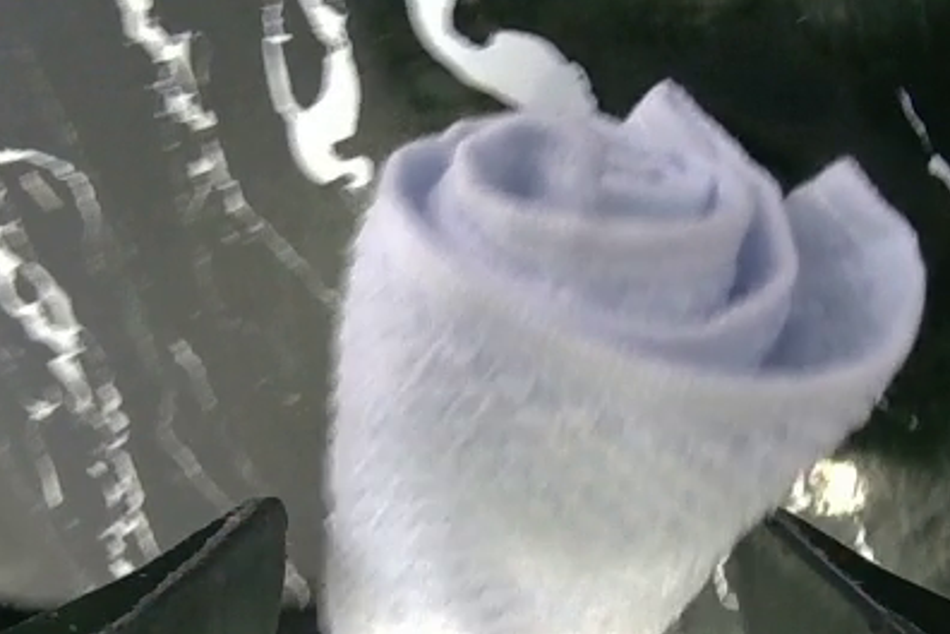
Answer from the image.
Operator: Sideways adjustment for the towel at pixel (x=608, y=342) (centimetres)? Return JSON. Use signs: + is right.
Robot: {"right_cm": 1.2}
